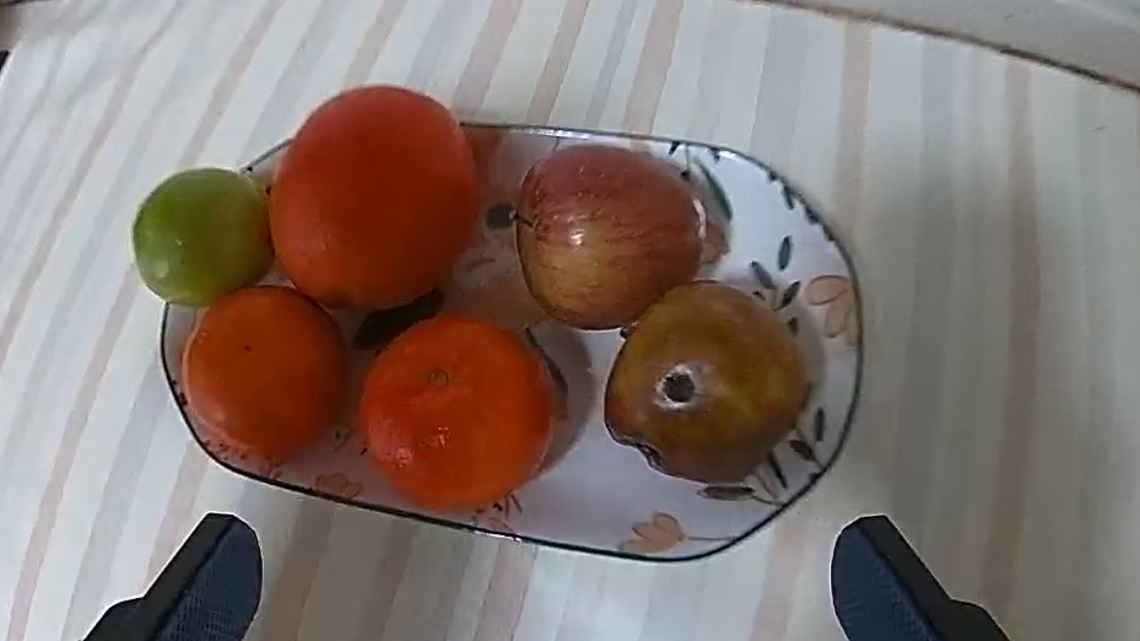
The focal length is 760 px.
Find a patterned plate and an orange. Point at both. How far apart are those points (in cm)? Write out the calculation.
Patterned plate: at (770, 241), depth ~ 28.0 cm
Orange: at (374, 197), depth ~ 24.7 cm
Gap in the image plane ~ 14.3 cm
Depth gap = 28.0 - 24.7 = 3.3 cm
Distance = sqrt(gap in the image plane**2 + depth gap**2) = sqrt(14.3**2 + 3.3**2) = 14.7 cm
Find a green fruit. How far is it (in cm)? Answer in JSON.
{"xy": [204, 225], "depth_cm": 26.2}
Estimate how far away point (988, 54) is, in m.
0.315
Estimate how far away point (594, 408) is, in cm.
27.6
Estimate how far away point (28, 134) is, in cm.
40.0
